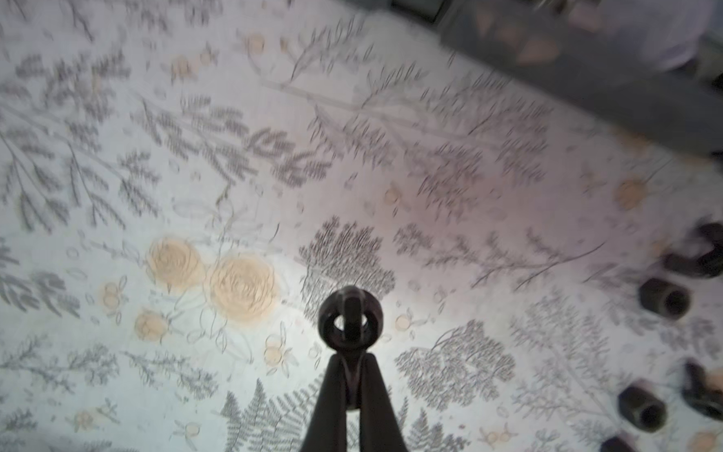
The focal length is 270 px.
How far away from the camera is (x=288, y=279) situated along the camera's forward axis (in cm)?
16.3

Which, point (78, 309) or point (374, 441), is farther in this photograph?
point (78, 309)

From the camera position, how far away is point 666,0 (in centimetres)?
14.4

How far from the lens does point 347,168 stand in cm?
15.7

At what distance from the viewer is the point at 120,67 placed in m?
0.141

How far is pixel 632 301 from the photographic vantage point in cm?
18.1

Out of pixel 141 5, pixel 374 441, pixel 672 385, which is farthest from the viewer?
pixel 672 385

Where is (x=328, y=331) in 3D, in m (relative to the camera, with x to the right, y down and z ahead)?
(-0.011, 0.031, 0.088)

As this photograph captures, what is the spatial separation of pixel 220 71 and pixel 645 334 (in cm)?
30.0

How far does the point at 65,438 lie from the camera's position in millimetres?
168

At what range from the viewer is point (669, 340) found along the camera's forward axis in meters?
0.187

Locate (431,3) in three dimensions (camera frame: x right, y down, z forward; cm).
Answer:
(3.0, -8.8, 11.3)

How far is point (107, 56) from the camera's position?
0.140m

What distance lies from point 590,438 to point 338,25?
29.0 centimetres

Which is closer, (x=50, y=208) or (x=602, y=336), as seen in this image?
(x=50, y=208)

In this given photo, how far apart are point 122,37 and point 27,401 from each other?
20.6 centimetres

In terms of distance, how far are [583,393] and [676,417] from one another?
0.069 meters

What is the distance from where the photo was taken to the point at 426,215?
0.538 ft

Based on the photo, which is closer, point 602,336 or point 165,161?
point 165,161

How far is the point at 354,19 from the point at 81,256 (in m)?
0.198

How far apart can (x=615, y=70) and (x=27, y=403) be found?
13.65 inches

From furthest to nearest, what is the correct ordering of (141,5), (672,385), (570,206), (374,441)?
(672,385) → (570,206) → (141,5) → (374,441)

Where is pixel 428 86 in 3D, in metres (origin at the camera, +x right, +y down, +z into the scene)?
(0.038, -0.074, 0.154)
